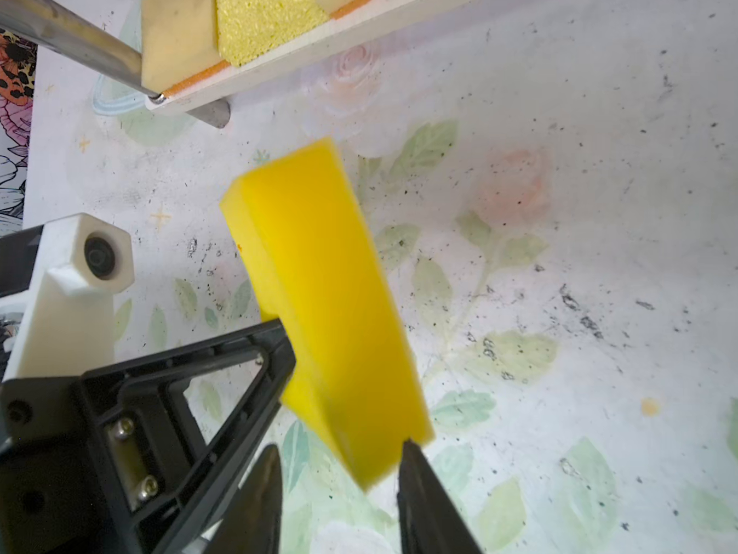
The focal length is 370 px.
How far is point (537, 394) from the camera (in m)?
0.21
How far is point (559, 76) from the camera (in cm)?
21.8
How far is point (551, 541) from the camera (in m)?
0.21
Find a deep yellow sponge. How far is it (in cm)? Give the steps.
Location: (289, 207)
Edge pixels: (276, 160), (380, 478)
Apparent span = √((380 - 276)² + (478 - 160)²) = 335 px
Real span ≈ 9.4 cm
Depth = focal length · real span / apparent span = 370 · 9.4 / 335 = 10.4 cm
